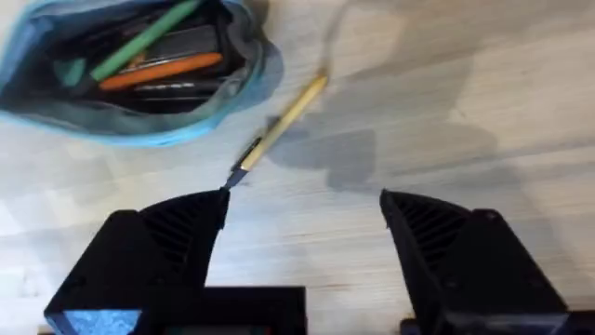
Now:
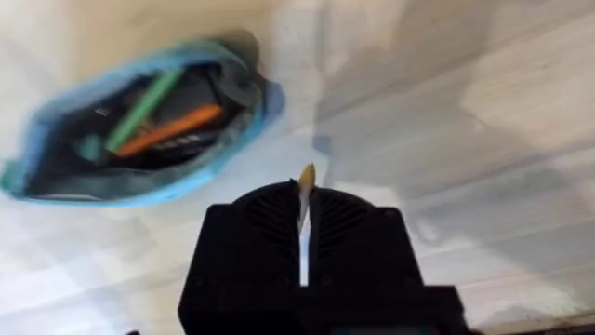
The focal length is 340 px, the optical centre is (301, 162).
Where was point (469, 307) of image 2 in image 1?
hidden
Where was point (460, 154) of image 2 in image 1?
[437, 141]
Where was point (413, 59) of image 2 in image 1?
[413, 45]
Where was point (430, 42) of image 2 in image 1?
[431, 32]
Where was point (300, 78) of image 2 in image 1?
[304, 44]
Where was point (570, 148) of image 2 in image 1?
[530, 150]
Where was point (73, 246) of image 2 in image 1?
[24, 181]
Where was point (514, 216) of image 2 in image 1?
[472, 206]
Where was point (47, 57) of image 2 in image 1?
out of view
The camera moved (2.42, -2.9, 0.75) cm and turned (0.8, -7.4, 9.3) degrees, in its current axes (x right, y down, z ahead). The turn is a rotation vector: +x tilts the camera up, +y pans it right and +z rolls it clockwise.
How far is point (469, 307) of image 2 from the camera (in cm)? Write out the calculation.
Same point in image 1: hidden, so can't triangulate
Depth by eye ≈ 31.9 cm
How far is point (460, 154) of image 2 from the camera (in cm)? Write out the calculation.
Same point in image 1: (437, 141)
Lens distortion: small
Without the rotation = (437, 141) rotated by (-0.8, 7.4, -9.3) degrees = (485, 118)
Disparity in y = 118 − 154 = -36 px
Pixels from centre = 118 − 162 = -44 px
Depth = (focal length × move down − pixels from centre × move ahead) / disparity = (340 × (-2.9) − (-44) × 0.75) / (-36) = (-986 − (-33)) / (-36) = -953 / (-36) = 26.5 cm
